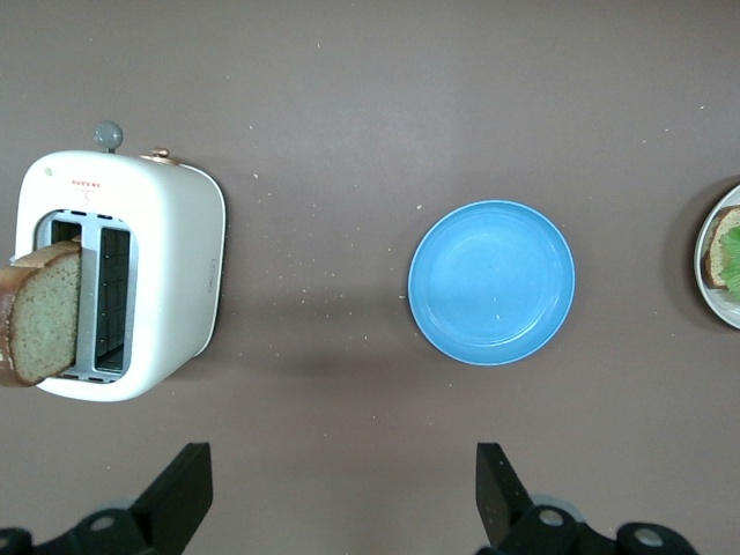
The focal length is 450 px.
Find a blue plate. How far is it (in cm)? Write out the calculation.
Location: (491, 281)
Endpoints: (407, 283), (575, 283)
Span in the image = 575 - 407 = 168 px
True span ~ 20.0 cm
Distance from the camera = focal length * true span / span in the image = 450 * 20.0 / 168 = 53.6 cm
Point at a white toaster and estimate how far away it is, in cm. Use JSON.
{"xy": [162, 266], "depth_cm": 38.9}
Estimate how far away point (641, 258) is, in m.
0.55
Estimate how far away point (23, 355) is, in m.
0.34
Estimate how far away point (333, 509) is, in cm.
60.0
